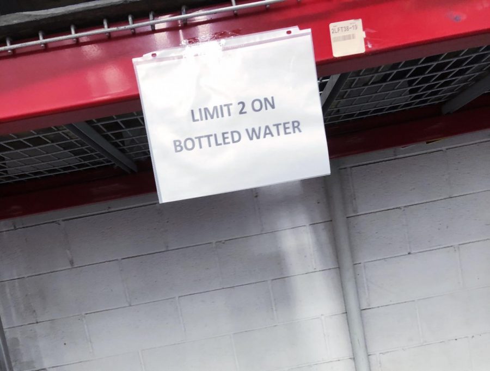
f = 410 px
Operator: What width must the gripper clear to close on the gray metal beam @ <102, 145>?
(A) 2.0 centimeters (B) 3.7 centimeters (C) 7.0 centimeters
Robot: (B)
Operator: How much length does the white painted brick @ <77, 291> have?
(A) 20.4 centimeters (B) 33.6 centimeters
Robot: (B)
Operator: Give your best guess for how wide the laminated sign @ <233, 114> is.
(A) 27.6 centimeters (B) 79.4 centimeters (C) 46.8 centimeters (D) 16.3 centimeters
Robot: (A)
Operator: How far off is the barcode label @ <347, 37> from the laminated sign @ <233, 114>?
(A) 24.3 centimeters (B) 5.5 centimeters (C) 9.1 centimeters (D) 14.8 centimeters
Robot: (A)
